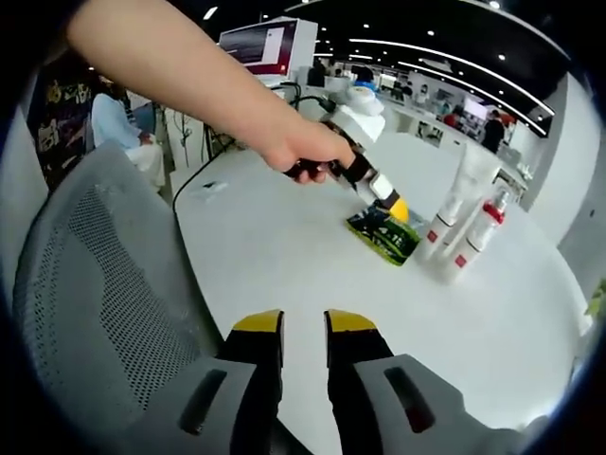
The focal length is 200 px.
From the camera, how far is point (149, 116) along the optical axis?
139.4 centimetres

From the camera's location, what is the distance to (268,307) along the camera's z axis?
20.6 centimetres

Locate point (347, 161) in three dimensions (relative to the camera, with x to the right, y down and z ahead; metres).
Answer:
(0.051, -0.073, 0.224)

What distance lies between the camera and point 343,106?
0.205 m

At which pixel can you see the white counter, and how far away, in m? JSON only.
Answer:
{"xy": [284, 276], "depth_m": 0.240}

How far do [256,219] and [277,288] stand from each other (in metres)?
0.127

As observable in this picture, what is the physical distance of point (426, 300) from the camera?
0.733 ft

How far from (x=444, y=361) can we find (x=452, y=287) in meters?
0.122

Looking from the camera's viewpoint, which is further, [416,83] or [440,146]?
[416,83]

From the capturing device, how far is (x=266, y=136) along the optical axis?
17.4 centimetres

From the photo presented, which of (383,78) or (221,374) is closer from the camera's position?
(221,374)

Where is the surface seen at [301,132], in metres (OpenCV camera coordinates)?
(-0.003, -0.090, 0.182)

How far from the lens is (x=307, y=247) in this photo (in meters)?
0.278

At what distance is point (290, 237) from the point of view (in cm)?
28.9

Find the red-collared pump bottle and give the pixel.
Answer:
[478,239]

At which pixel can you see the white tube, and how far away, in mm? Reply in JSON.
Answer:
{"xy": [457, 210], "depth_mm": 208}

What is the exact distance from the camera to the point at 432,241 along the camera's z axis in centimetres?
24.3

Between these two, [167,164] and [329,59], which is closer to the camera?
[167,164]

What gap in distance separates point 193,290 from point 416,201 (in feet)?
1.497

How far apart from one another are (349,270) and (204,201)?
27.4cm
